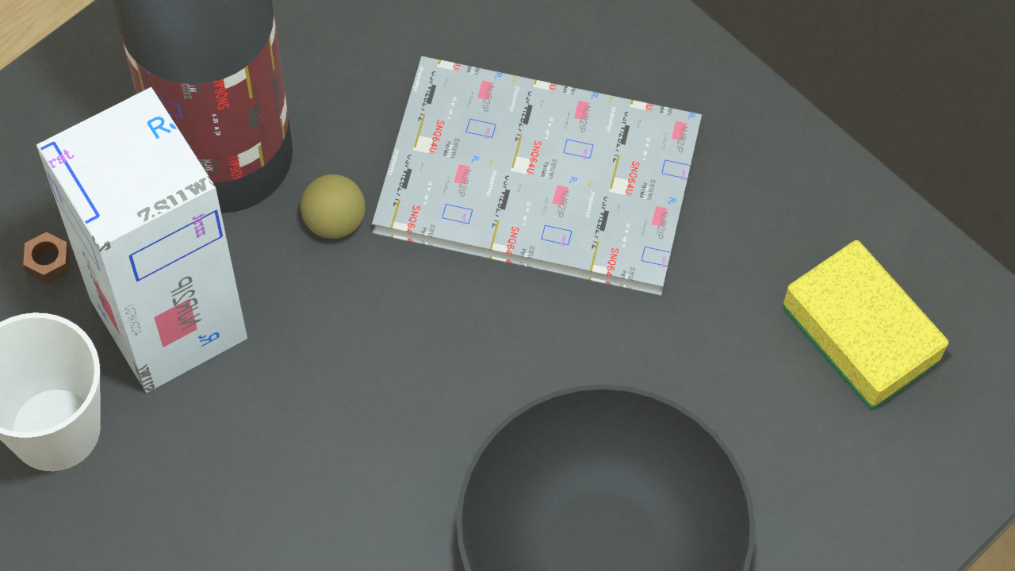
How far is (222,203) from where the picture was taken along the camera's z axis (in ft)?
4.530

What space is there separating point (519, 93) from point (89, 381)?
0.332 metres

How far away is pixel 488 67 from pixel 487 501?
309mm

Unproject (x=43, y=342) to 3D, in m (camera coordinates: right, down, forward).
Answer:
(-0.270, 0.033, 1.290)

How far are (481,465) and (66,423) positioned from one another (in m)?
0.237

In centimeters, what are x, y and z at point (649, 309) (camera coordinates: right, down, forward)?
(8.8, 1.5, 136.8)

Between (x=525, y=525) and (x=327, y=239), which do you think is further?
(x=327, y=239)

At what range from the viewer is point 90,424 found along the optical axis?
1.277 meters

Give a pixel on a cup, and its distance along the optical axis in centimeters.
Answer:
(48,391), 133.3 centimeters

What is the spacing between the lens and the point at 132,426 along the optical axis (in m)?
1.328

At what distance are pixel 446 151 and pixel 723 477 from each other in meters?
0.280

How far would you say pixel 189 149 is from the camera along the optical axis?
3.906ft

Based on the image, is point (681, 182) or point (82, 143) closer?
point (82, 143)

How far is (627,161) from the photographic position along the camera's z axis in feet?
4.588

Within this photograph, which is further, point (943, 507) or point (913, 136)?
point (913, 136)

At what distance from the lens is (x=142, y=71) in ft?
4.144

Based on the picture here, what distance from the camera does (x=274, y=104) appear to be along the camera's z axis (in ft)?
4.346

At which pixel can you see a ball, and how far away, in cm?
(332, 206), 135.3 cm

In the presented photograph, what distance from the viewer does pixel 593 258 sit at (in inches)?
53.85
